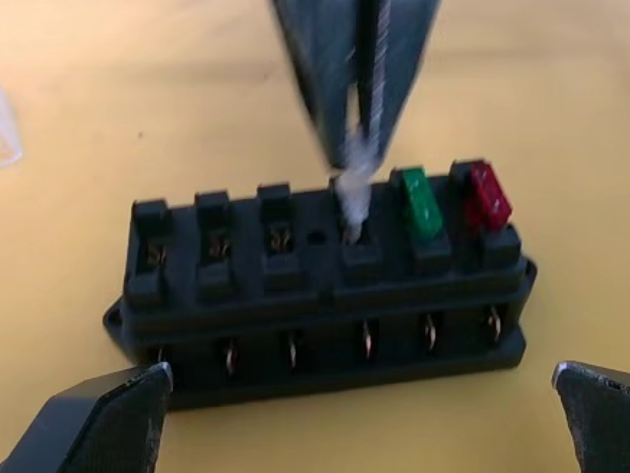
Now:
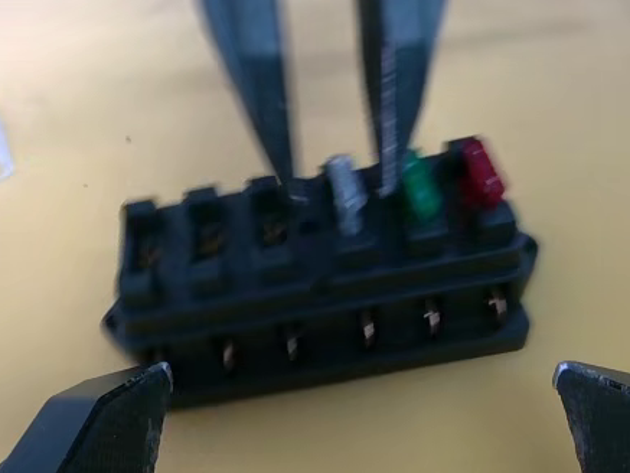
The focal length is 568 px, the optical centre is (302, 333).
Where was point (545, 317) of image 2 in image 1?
[540, 339]
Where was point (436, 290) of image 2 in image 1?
[438, 307]
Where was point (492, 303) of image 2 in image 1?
[491, 321]
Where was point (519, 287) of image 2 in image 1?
[517, 308]
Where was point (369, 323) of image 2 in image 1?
[368, 335]
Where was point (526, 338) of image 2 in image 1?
[522, 357]
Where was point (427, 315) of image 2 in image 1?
[427, 329]
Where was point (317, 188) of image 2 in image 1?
[326, 200]
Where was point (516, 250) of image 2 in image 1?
[517, 272]
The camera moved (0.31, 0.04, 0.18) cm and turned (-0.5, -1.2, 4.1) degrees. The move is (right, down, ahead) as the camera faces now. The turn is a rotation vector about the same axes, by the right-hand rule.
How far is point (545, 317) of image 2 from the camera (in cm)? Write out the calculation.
Same point in image 1: (540, 339)
Lens distortion: small
Corrected for the turn = (540, 339) rotated by (0.5, 1.2, -4.1) degrees = (554, 316)
Disparity in x = 554 - 545 = 9 px, too small to triangulate
Depth by eye ≈ 13.6 cm
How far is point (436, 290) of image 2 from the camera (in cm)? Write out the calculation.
Same point in image 1: (438, 307)
Lens distortion: small
Corrected for the turn = (438, 307) rotated by (0.5, 1.2, -4.1) degrees = (448, 292)
Disparity in x = 448 - 436 = 12 px
Pixels from centre = 448 - 302 = 146 px
Depth = (focal length * move right - pixels from centre * move ahead) / disparity = (568 * 0.31 - 146 * 0.18) / 12 = (176.08 - 26.28) / 12 = 149.8 / 12 = 12.5 cm
